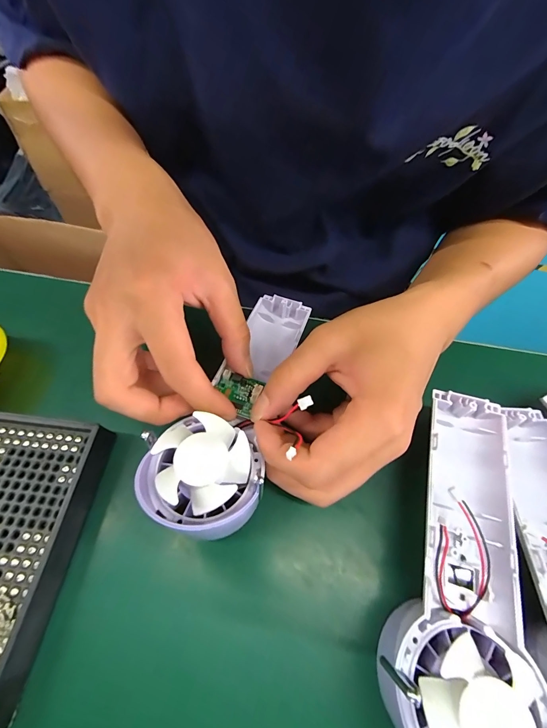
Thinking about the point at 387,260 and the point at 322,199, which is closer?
the point at 322,199

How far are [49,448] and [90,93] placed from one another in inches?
10.21

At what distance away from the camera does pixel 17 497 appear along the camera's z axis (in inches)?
6.89

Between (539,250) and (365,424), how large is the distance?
268mm

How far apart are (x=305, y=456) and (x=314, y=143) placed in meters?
0.21

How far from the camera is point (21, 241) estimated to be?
2.506 feet

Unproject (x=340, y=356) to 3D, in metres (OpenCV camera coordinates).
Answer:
(0.037, -0.004, 0.169)

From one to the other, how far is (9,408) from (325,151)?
27.4 cm

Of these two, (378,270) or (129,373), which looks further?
(378,270)

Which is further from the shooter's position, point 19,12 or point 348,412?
point 19,12

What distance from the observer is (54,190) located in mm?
894

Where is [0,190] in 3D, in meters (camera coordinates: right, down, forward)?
(-0.889, -0.566, 1.010)

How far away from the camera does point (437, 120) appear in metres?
0.19

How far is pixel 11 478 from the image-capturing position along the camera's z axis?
18.0 centimetres

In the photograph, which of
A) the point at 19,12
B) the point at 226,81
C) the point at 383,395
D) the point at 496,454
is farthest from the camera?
the point at 19,12

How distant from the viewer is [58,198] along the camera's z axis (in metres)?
0.91

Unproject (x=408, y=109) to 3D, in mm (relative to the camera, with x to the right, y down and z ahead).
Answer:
(78, -147, 179)

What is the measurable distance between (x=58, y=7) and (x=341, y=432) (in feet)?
0.98

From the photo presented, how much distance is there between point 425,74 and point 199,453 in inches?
9.10

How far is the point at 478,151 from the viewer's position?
0.741 ft

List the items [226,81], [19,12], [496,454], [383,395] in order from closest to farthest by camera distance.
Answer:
1. [383,395]
2. [496,454]
3. [226,81]
4. [19,12]

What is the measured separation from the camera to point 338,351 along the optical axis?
16.9 centimetres

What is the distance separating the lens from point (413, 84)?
0.17 metres
